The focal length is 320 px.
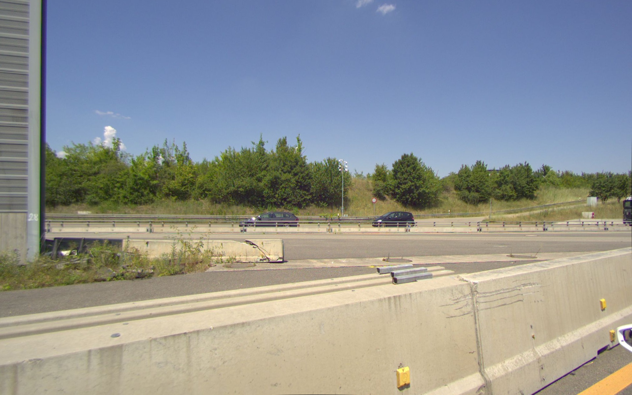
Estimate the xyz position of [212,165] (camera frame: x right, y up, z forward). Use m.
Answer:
(-15.73, 4.98, 48.03)

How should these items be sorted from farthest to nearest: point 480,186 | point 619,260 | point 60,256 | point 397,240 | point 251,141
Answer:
point 480,186, point 251,141, point 397,240, point 60,256, point 619,260

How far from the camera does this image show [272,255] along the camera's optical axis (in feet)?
25.6

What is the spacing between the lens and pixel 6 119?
630 centimetres

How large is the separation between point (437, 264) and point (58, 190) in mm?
48745

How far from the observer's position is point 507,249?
10.2 metres

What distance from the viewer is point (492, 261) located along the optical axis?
819 cm

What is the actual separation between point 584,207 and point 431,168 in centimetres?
2372

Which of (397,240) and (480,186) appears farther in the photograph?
(480,186)

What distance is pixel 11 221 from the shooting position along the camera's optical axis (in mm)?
6325

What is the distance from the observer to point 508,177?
67.8 m

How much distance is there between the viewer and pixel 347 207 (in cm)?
4789

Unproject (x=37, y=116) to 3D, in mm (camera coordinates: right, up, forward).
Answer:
(-5642, 1602, 6507)

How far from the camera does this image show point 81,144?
43754 mm

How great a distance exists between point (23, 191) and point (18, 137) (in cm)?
103

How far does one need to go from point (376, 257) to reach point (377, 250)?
49.4 inches

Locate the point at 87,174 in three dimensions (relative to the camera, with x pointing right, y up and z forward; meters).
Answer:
(-29.94, 3.16, 42.05)

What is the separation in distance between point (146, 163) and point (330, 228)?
32.2 m

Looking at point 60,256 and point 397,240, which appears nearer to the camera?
point 60,256

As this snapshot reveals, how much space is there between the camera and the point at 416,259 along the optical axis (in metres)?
8.31

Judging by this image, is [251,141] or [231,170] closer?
[231,170]

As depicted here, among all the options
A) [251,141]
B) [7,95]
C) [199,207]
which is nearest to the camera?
[7,95]

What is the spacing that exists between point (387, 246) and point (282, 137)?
39.6m
